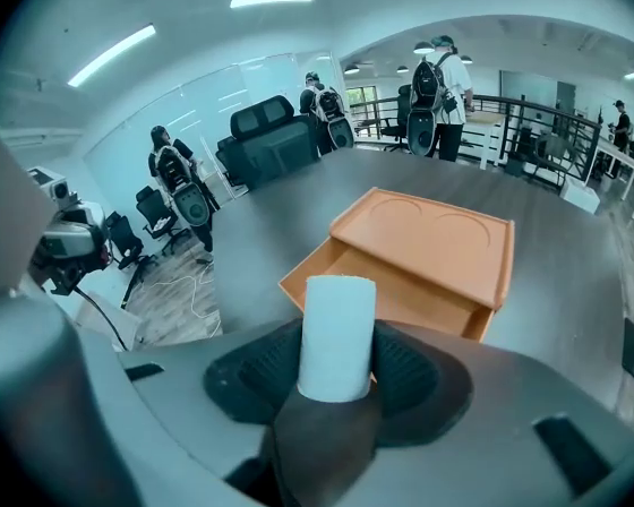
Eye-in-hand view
Which one is closer up, the box seen at 434,241 or point 399,126? If something is missing from the image, reply "can't see it".
Checking the box seen at 434,241 against point 399,126, the one with less depth is the box seen at 434,241.
